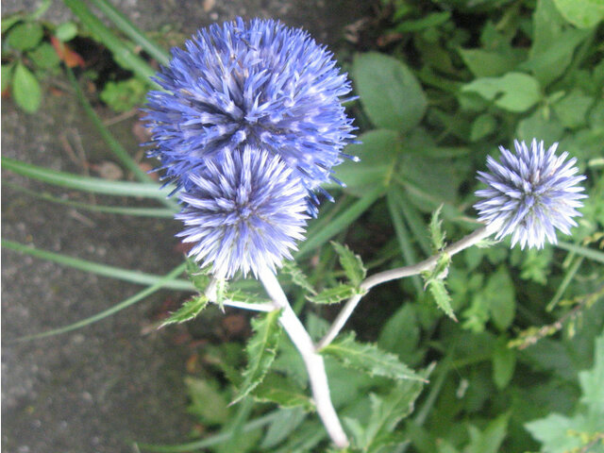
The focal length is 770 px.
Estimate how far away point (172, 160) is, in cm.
16.7
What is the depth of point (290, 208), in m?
0.157
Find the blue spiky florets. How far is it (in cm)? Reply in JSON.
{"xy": [250, 101], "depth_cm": 16.2}
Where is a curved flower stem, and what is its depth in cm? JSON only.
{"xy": [307, 358], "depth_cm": 19.8}
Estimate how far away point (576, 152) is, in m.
0.234
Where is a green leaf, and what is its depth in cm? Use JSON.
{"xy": [369, 359], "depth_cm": 18.9}
